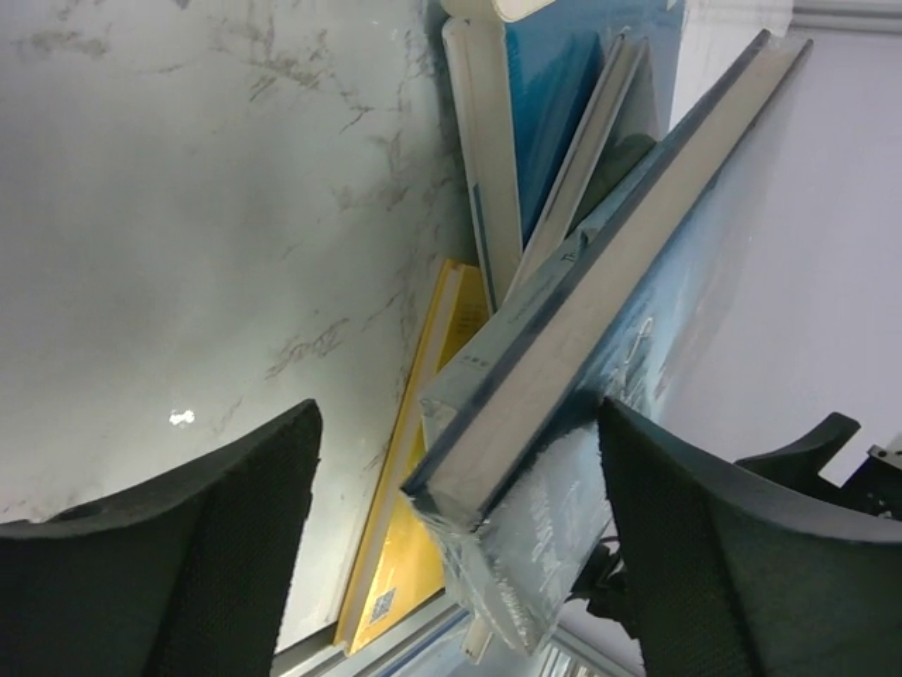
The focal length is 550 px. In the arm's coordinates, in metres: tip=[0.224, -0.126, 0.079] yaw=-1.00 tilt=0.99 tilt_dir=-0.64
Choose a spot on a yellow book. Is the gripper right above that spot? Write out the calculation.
Yellow book: at (396, 574)
Going straight down, the gripper lands at: (452, 409)
Error right in the image ≈ 0.038 m (as if seen from straight overhead; perspective puts the point's pixel left of the landing spot)
Error up in the image ≈ -0.176 m
Image right, in the arm's axes = (cos(yaw), sin(yaw)) = (cos(-1.00), sin(-1.00)) = (0.540, -0.841)
Image up, in the arm's axes = (-sin(yaw), cos(yaw)) = (0.841, 0.540)
Move = error right × image right + error up × image up = 0.038 × (0.540, -0.841) + (-0.176) × (0.841, 0.540) = (-0.127, -0.127) m
Target = tip + move = (0.224, -0.126) + (-0.127, -0.127) = (0.097, -0.253) m
Length of the move = √((-0.127)² + (-0.127)²) = 0.180 m
Lined up (within 0.02 m)? 0.180 ≥ 0.02, so no
